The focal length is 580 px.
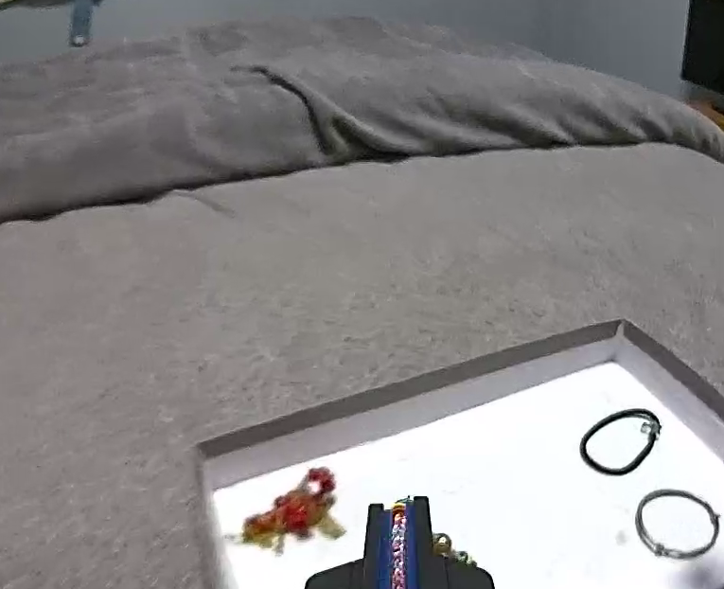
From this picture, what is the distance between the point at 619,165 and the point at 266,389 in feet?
2.089

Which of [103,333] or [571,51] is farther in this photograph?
[571,51]

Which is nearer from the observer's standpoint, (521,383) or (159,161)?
(521,383)

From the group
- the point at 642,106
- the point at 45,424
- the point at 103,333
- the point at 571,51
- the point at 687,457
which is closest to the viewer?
the point at 687,457

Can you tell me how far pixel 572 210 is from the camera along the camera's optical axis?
2.050ft

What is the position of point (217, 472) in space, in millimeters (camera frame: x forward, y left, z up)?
(304, 81, -96)

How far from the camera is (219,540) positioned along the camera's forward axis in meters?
0.265

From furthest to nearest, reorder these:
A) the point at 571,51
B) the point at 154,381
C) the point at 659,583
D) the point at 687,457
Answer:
1. the point at 571,51
2. the point at 154,381
3. the point at 687,457
4. the point at 659,583

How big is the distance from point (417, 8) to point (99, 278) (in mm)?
2162

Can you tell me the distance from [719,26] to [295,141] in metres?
1.418

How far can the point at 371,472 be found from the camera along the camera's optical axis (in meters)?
0.314

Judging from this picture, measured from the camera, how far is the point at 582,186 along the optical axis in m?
0.694

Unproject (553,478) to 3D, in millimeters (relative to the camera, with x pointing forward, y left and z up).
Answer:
(299, -106, -100)

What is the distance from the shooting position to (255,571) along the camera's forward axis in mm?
259

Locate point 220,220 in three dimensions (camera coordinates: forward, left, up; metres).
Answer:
(0.622, 0.153, 0.083)

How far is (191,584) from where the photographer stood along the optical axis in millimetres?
255

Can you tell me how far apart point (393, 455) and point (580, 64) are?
7.777 feet

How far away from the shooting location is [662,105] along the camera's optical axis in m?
0.878

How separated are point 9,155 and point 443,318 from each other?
610mm

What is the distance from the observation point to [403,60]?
0.885 metres

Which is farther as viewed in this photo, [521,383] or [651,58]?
[651,58]

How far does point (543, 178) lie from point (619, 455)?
477mm

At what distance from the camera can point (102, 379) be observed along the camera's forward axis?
0.393m
